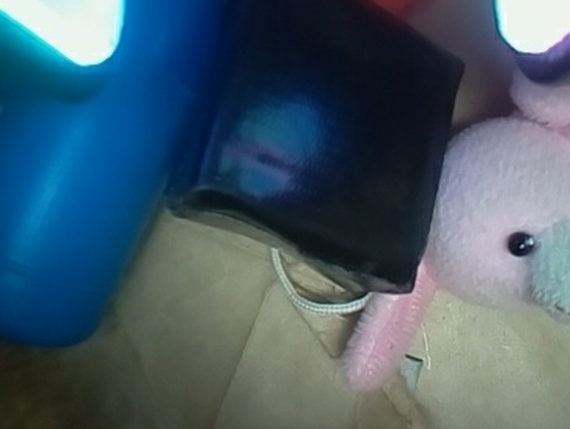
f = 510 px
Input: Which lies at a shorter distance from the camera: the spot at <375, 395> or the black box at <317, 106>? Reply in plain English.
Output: The black box at <317, 106>, it seems.
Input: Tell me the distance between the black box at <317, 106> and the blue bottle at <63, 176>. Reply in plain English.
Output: approx 45 millimeters
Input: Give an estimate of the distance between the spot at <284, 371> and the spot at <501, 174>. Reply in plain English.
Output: About 63 millimeters.
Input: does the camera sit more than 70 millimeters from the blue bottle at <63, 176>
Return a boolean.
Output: True
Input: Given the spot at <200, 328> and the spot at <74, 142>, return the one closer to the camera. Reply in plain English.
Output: It's the spot at <74, 142>.
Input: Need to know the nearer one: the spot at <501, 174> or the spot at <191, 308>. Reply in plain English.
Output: The spot at <501, 174> is closer to the camera.
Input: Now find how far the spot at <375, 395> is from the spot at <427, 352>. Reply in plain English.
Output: My estimate is 15 millimeters.
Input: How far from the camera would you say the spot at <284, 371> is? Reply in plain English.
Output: The depth is 112 millimeters.
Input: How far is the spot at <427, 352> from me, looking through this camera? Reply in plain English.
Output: It's roughly 108 millimeters from the lens.
